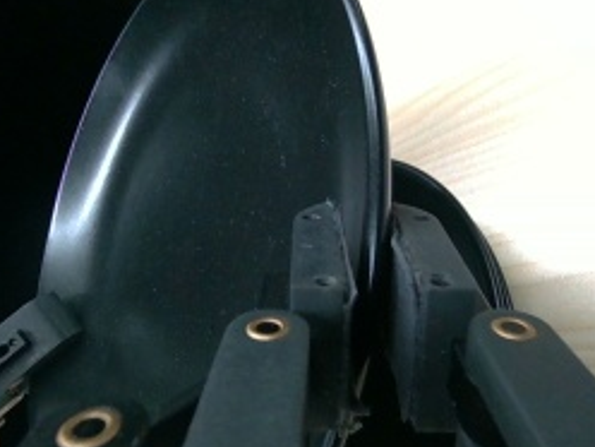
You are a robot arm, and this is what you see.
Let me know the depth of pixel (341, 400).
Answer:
About 77 millimeters.
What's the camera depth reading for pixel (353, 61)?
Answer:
About 119 millimeters.
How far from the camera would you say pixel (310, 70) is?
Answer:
About 162 millimeters.
